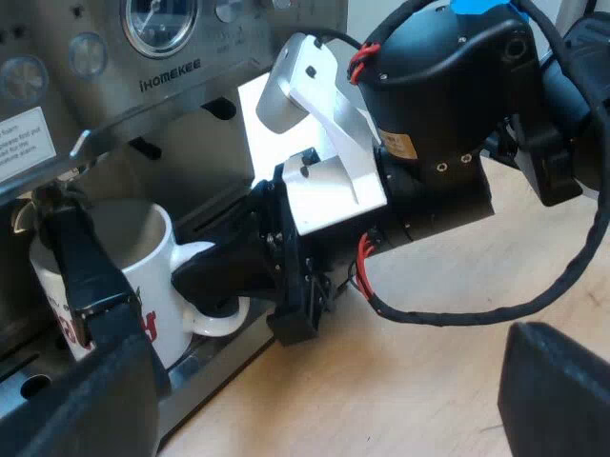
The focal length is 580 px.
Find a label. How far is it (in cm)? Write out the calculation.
Location: (26, 143)
Endpoints: (9, 119), (30, 166)
Apparent size = sqrt((30 - 9)^2 + (166 - 119)^2) = 51 px
Real size: about 2.2 cm
Depth = focal length * real size / apparent size = 580 * 2.2 / 51 = 25.0 cm
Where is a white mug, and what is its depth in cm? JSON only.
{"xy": [134, 230], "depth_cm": 37.5}
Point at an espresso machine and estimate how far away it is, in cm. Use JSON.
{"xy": [121, 109], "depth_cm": 27.2}
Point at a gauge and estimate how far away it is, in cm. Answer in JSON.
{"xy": [157, 26], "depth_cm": 26.9}
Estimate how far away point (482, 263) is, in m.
0.557
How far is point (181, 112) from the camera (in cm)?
30.3
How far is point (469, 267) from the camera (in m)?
0.553
